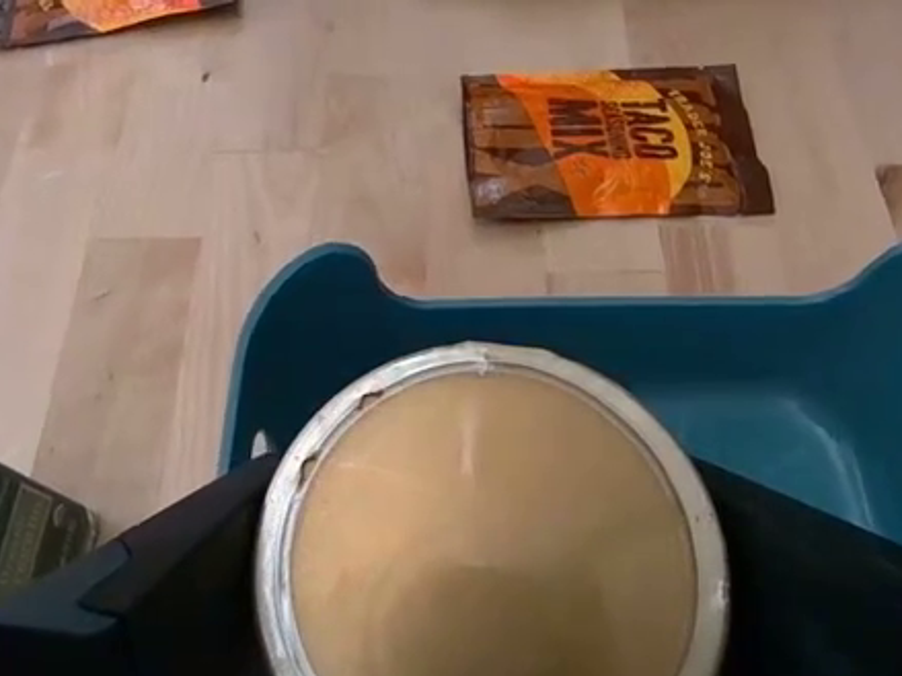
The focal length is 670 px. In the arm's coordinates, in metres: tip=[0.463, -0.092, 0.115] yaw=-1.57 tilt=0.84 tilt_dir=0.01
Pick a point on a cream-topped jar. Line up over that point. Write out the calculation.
Cream-topped jar: at (490, 549)
Spot straight below the gripper: (469, 492)
Gap right in the picture ≈ 0.000 m
Gap up in the picture ≈ -0.015 m
Picture right, in the arm's axes = (cos(yaw), sin(yaw)) = (cos(-1.57), sin(-1.57)) = (0.001, -1.000)
Picture up, in the arm's axes = (-sin(yaw), cos(yaw)) = (1.000, 0.001)
Move = gap right · picture right + gap up · picture up = 0.000 · (0.001, -1.000) + (-0.015) · (1.000, 0.001) = (-0.015, 0.000) m
Target = tip + move = (0.463, -0.092) + (-0.015, 0.000) = (0.448, -0.092) m
Distance to move = √((-0.015)² + 0.000²) = 0.015 m
Lined up before the move (within 0.02 m)? 0.015 < 0.02, so yes
